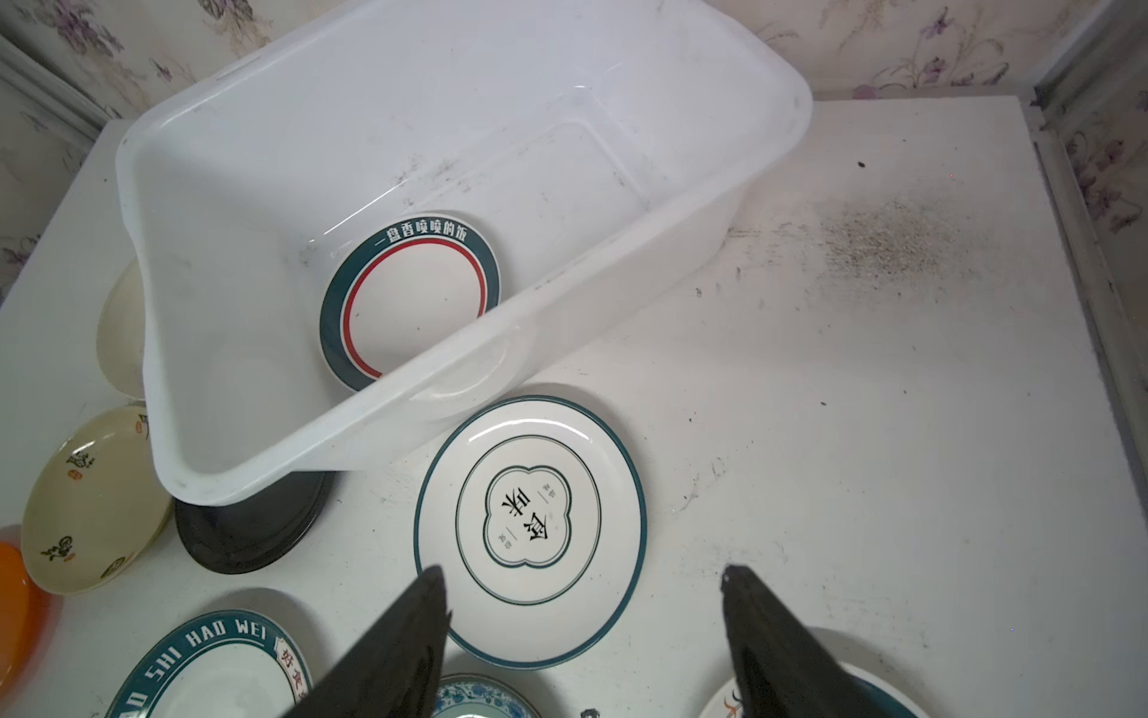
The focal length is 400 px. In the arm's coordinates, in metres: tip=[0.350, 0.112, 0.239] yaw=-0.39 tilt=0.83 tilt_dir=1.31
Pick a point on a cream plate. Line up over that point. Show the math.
Cream plate: pixel (532, 504)
Spot straight below the gripper: (619, 535)
Offset right in the picture: about -0.070 m
Offset up in the picture: about 0.022 m
Picture right, in the arm's axes = (cos(yaw), sin(yaw)) = (cos(-0.39), sin(-0.39)) = (0.925, -0.380)
Picture up, in the arm's axes = (-sin(yaw), cos(yaw)) = (0.380, 0.925)
Move = offset right * picture right + offset up * picture up = -0.070 * (0.925, -0.380) + 0.022 * (0.380, 0.925) = (-0.056, 0.047) m
Target = tip + move = (0.350, 0.112) + (-0.056, 0.047) = (0.294, 0.159) m
Distance to move = sqrt((-0.056)^2 + 0.047^2) = 0.073 m
Lined up before the move (within 0.02 m)? 0.073 >= 0.02, so no
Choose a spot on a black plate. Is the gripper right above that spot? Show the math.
Black plate: pixel (241, 537)
Spot straight below the gripper: (619, 535)
Offset right in the picture: about -0.318 m
Offset up in the picture: about 0.000 m
Picture right, in the arm's axes = (cos(yaw), sin(yaw)) = (cos(-0.39), sin(-0.39)) = (0.925, -0.380)
Picture up, in the arm's axes = (-sin(yaw), cos(yaw)) = (0.380, 0.925)
Move = offset right * picture right + offset up * picture up = -0.318 * (0.925, -0.380) + 0.000 * (0.380, 0.925) = (-0.294, 0.121) m
Target = tip + move = (0.350, 0.112) + (-0.294, 0.121) = (0.056, 0.233) m
Distance to move = sqrt((-0.294)^2 + 0.121^2) = 0.318 m
Lined up (within 0.02 m)? 0.318 >= 0.02, so no
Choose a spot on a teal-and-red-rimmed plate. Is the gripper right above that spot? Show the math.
Teal-and-red-rimmed plate: pixel (416, 282)
Spot straight below the gripper: (619, 535)
Offset right in the picture: about -0.189 m
Offset up in the picture: about 0.215 m
Picture right, in the arm's axes = (cos(yaw), sin(yaw)) = (cos(-0.39), sin(-0.39)) = (0.925, -0.380)
Picture up, in the arm's axes = (-sin(yaw), cos(yaw)) = (0.380, 0.925)
Move = offset right * picture right + offset up * picture up = -0.189 * (0.925, -0.380) + 0.215 * (0.380, 0.925) = (-0.093, 0.271) m
Target = tip + move = (0.350, 0.112) + (-0.093, 0.271) = (0.257, 0.383) m
Distance to move = sqrt((-0.093)^2 + 0.271^2) = 0.287 m
Lined up (within 0.02 m)? 0.287 >= 0.02, so no
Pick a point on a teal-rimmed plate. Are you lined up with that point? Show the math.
Teal-rimmed plate: pixel (225, 666)
Spot straight below the gripper: (619, 535)
Offset right in the picture: about -0.316 m
Offset up in the picture: about -0.089 m
Picture right, in the arm's axes = (cos(yaw), sin(yaw)) = (cos(-0.39), sin(-0.39)) = (0.925, -0.380)
Picture up, in the arm's axes = (-sin(yaw), cos(yaw)) = (0.380, 0.925)
Move = offset right * picture right + offset up * picture up = -0.316 * (0.925, -0.380) + (-0.089) * (0.380, 0.925) = (-0.326, 0.038) m
Target = tip + move = (0.350, 0.112) + (-0.326, 0.038) = (0.024, 0.150) m
Distance to move = sqrt((-0.326)^2 + 0.038^2) = 0.328 m
Lined up (within 0.02 m)? 0.328 >= 0.02, so no
